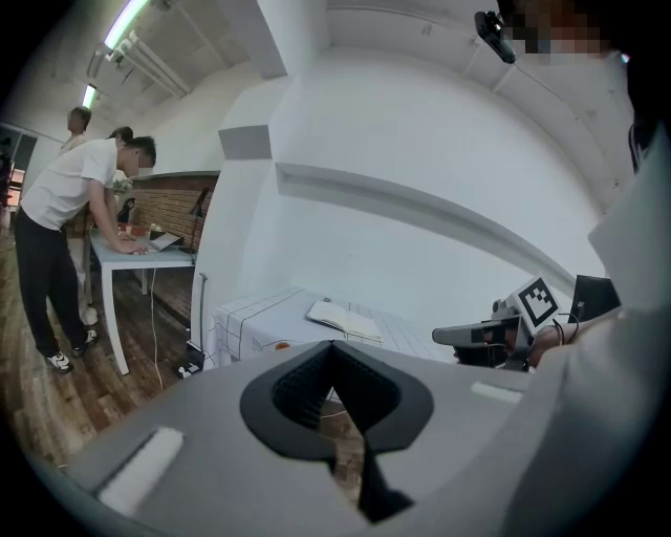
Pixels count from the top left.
(1) Estimate the distance that separates the notebook at column 344, row 320 and the surface at column 246, row 233. [mm] Leave out the unit.
Solution: 713
(2) Estimate the distance that separates the surface at column 466, row 317 and the surface at column 461, row 248. [mm] Leave out the unit.
Solution: 489
(3) Estimate the distance that separates the surface at column 265, row 201 and the surface at column 454, row 369. [mm] Leave out the unit.
Solution: 1055
(4) Estimate the distance that separates the surface at column 286, row 194 and the surface at column 236, row 276. [mm] Leave out the unit.
Solution: 623
(5) The surface at column 265, row 201 is how far from the camera in mm? Leave out the unit.
Solution: 887
(6) Which one is less deep in the scene, the notebook at column 344, row 320 or the surface at column 286, row 194?
Solution: notebook at column 344, row 320
